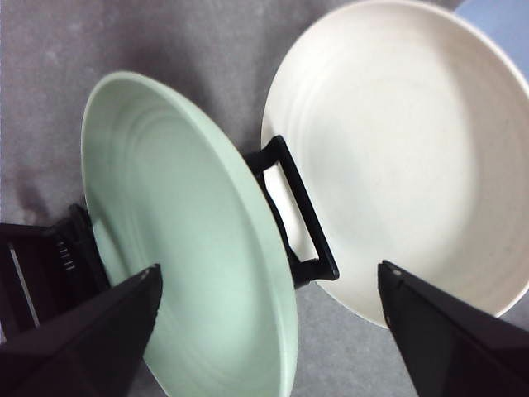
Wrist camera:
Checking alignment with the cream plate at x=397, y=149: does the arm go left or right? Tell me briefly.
Right!
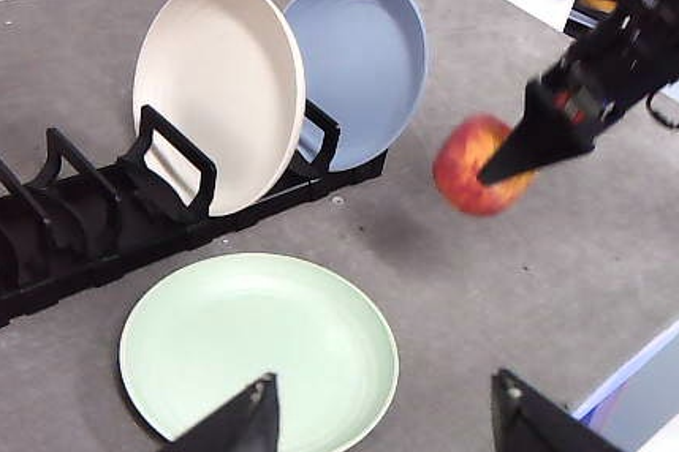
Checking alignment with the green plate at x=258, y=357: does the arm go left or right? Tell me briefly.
Left!
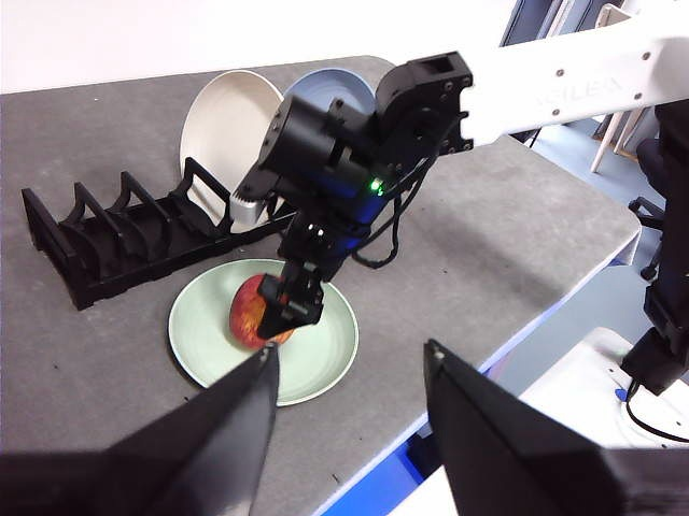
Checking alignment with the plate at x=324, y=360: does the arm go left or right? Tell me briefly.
Left!
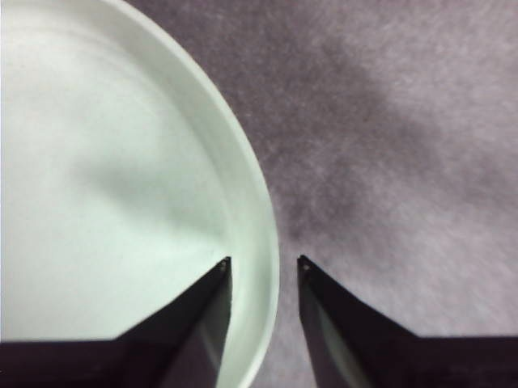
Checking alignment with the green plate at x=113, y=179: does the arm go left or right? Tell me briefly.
Left!
